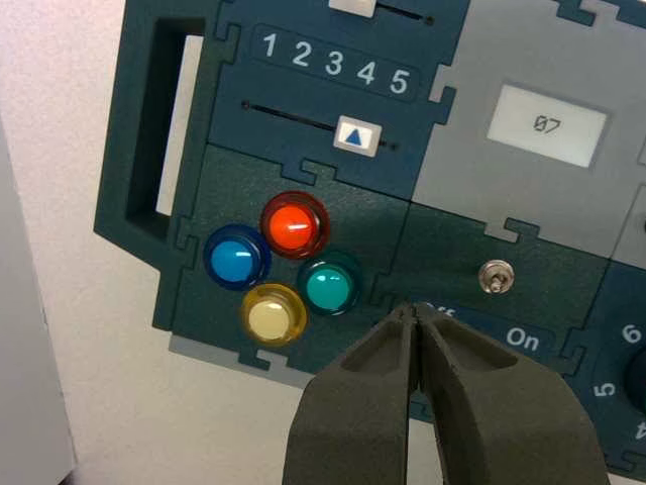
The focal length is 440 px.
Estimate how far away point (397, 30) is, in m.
0.191
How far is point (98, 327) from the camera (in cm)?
32.4
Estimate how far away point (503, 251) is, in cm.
20.9
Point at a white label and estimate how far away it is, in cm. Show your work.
Position in the image: (554, 128)
Edge pixels: (495, 110), (598, 142)
Apparent span = √((598 − 495)² + (142 − 110)²) = 108 px
Physical span ≈ 4.9 cm
Distance from the camera = focal length × physical span / apparent span = 440 × 4.9 / 108 = 20.0 cm
